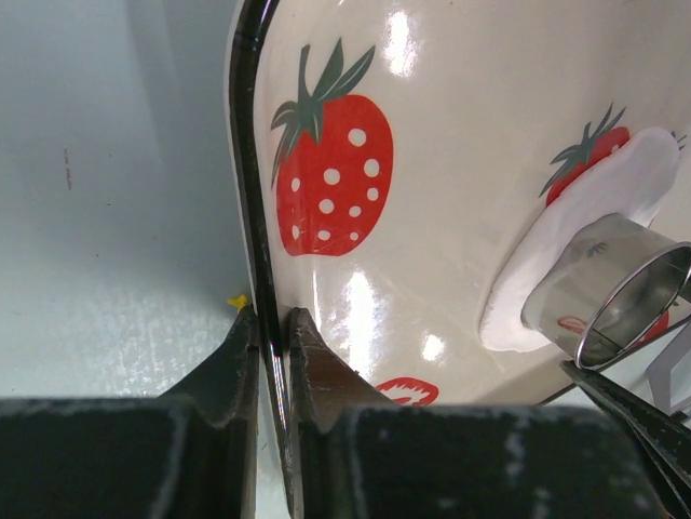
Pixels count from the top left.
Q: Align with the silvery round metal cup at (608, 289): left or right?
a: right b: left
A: a: right
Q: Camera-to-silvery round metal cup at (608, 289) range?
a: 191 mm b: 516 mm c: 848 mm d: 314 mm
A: a: 191 mm
